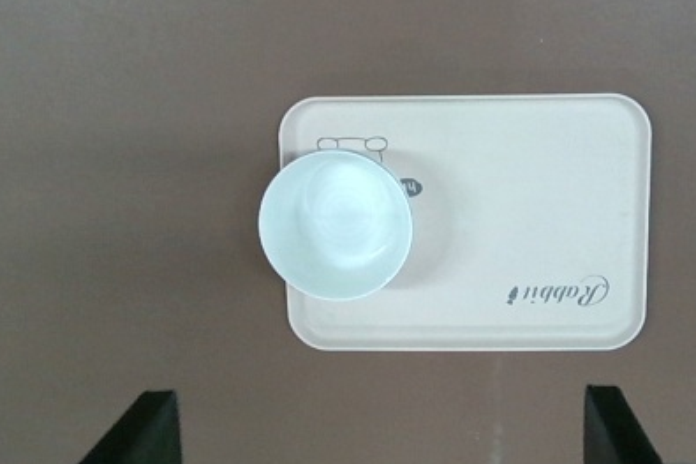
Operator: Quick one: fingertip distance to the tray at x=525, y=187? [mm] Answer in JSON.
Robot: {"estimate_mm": 418}
